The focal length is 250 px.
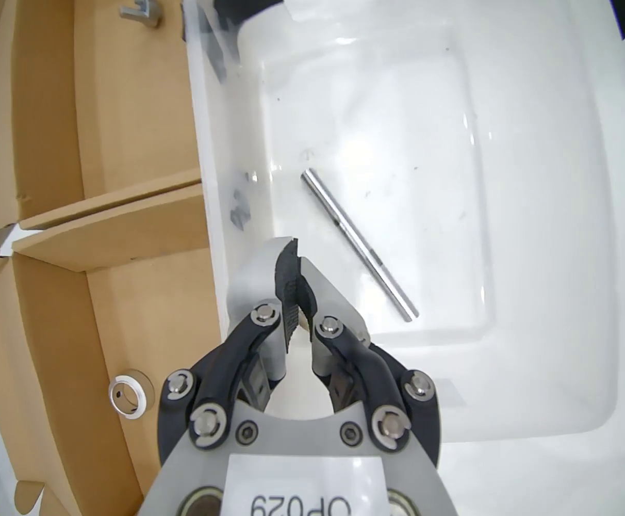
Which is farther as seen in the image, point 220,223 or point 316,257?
point 316,257

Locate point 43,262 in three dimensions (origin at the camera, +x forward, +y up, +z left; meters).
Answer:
(0.202, -0.004, 0.251)

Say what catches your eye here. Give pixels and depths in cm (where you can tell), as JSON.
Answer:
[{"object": "metal rod", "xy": [359, 244], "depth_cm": 21.5}, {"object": "metal ring", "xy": [127, 393]}]

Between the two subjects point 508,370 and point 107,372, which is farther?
point 107,372

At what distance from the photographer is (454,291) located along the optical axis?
8.18 inches

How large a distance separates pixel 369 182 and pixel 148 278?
0.235 meters

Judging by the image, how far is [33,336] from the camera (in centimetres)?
18.9

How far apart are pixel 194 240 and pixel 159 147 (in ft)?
0.340

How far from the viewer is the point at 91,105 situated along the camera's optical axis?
241 mm

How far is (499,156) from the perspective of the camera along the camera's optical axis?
0.201 metres

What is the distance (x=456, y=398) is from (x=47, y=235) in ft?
1.203

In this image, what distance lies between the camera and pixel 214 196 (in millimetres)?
135

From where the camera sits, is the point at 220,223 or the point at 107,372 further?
the point at 107,372

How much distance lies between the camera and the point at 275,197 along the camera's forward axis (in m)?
0.221

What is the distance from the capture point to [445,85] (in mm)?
203

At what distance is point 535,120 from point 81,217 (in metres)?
0.369

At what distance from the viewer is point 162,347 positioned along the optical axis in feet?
0.783

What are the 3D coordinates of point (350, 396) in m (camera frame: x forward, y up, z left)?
(0.077, -0.044, -0.012)
